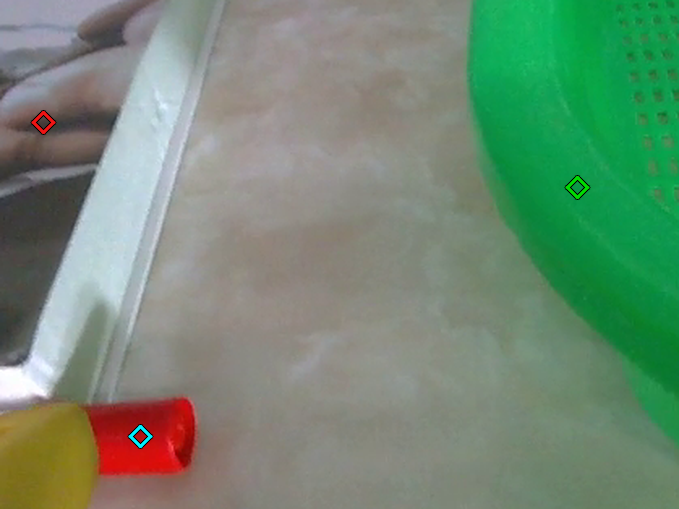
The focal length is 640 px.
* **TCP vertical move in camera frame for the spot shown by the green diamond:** up
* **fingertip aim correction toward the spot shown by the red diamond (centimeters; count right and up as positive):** (-11.6, +0.9)
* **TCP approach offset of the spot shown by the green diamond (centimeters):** 0.7
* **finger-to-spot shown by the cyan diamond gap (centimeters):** 8.8
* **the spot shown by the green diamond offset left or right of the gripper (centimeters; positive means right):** +2.2
